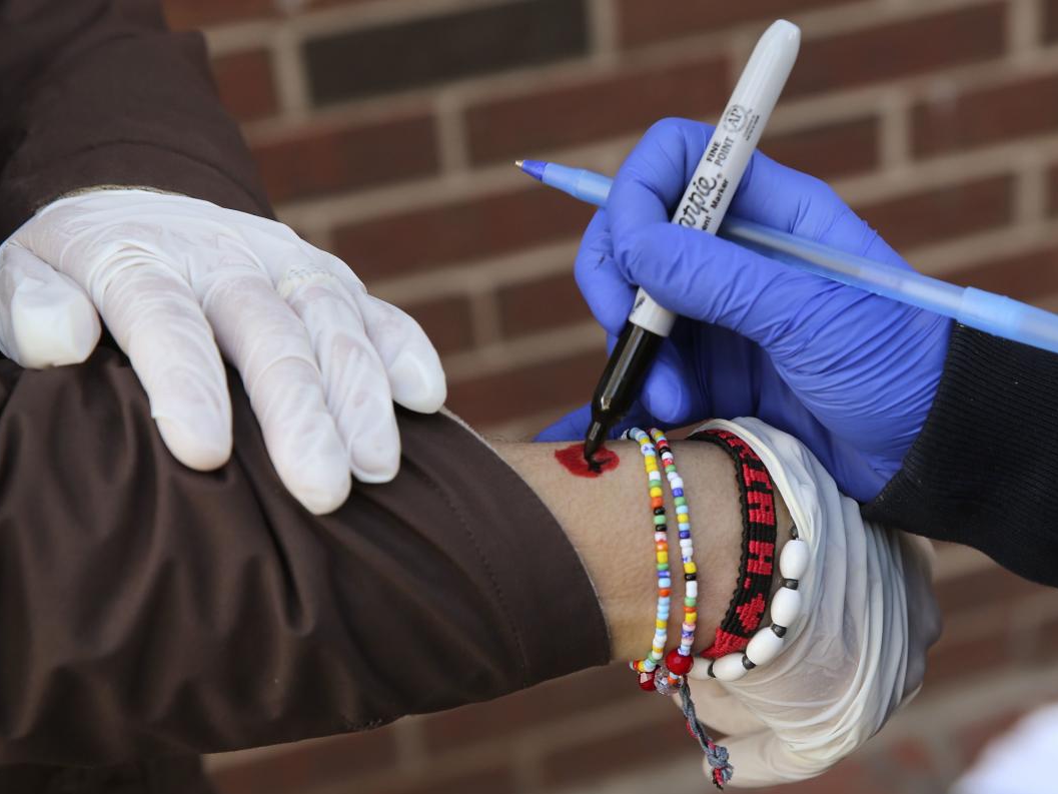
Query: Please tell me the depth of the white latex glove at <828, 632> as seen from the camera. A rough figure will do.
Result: about 44 cm
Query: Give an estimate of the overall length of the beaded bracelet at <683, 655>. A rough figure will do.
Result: about 8 cm
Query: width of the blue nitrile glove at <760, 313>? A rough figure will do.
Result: about 9 cm
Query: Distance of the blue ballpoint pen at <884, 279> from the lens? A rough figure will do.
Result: about 43 cm
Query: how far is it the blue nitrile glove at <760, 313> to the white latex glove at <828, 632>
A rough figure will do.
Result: about 8 cm
